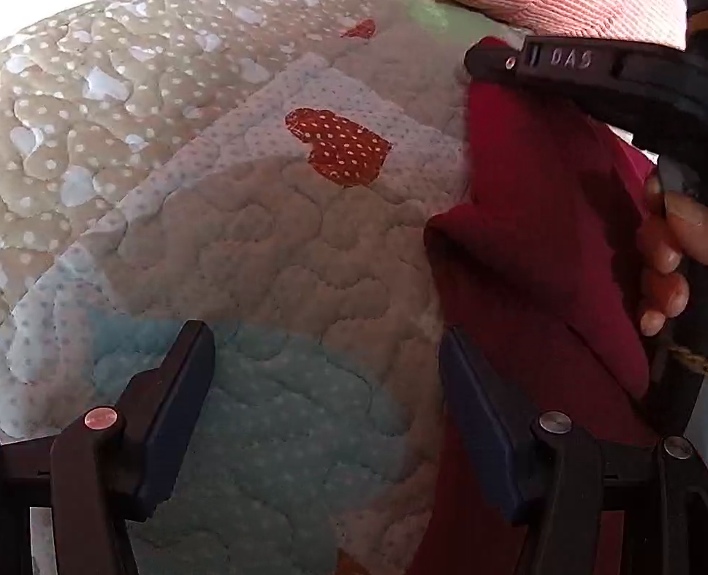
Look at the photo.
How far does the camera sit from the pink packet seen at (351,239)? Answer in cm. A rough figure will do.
The camera can't see the pink packet from here.

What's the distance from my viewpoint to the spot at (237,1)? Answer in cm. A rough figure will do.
It's 20 cm away.

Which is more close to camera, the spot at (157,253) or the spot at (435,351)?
Pretty sure it's the spot at (157,253).

